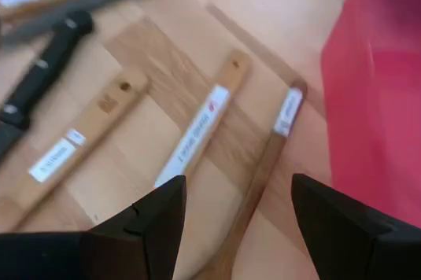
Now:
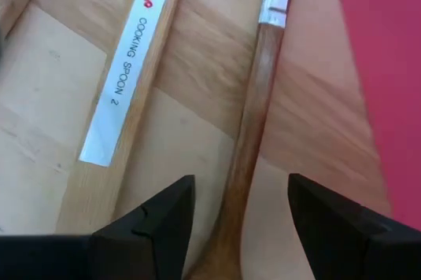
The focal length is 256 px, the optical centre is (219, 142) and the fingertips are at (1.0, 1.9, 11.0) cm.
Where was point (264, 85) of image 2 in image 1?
[268, 166]
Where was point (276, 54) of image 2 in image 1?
[279, 151]
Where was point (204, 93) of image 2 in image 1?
[232, 164]
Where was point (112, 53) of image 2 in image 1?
[185, 132]
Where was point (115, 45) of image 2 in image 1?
[187, 127]
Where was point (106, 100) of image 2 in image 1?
[176, 158]
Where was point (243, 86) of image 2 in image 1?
[255, 165]
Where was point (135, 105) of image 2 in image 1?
[190, 164]
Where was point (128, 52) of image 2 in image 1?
[194, 132]
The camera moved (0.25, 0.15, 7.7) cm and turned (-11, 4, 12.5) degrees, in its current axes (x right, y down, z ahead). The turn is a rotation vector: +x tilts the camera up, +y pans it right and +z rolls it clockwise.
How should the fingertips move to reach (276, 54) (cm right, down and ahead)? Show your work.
In image 1: (279, 151)
Lens distortion: small
Corrected for the turn = (279, 151) rotated by (11, -4, -12.5) degrees = (256, 91)
Shift in y = 91 - 54 = 37 px
Pixels from centre = 91 - 142 = -51 px
Depth = (focal length * move down - pixels from centre * move ahead) / shift = (256 * 0.15 - (-51) * 7.7) / 37 = (38.4 - (-392.7)) / 37 = 431.1 / 37 = 11.7 cm
Right of the camera = (x - centre x) * depth / focal length = (276 - 219) * 11.7 / 256 = 2.6 cm
Down from the camera = (y - centre y) * depth / focal length = (54 - 142) * 11.7 / 256 = -4.0 cm
Offset = (right, down, depth) - fingertips = (2.6, -4.0, 11.7) - (1.0, 1.9, 11.0) = (1.6, -5.9, 0.7) cm
Between the fingers? no
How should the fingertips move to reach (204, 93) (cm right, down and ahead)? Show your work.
In image 1: (232, 164)
Lens distortion: small
Corrected for the turn = (232, 164) rotated by (11, -4, -12.5) degrees = (213, 114)
Shift in y = 114 - 93 = 21 px
Pixels from centre = 114 - 142 = -28 px
Depth = (focal length * move down - pixels from centre * move ahead) / shift = (256 * 0.15 - (-28) * 7.7) / 21 = (38.4 - (-215.6)) / 21 = 254 / 21 = 12.1 cm
Right of the camera = (x - centre x) * depth / focal length = (204 - 219) * 12.1 / 256 = -0.7 cm
Down from the camera = (y - centre y) * depth / focal length = (93 - 142) * 12.1 / 256 = -2.3 cm
Offset = (right, down, depth) - fingertips = (-0.7, -2.3, 12.1) - (1.0, 1.9, 11.0) = (-1.7, -4.2, 1.1) cm
Between the fingers? no
